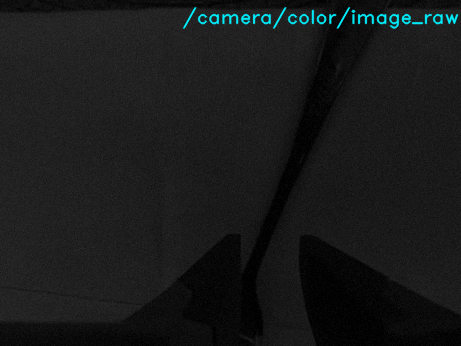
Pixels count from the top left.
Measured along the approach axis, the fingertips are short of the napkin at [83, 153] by 0.017 metres.
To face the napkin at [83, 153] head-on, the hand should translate 0.061 metres left and 0.027 metres up.
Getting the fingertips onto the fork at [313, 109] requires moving 0.010 metres right, 0.041 metres up and 0.010 metres forward.
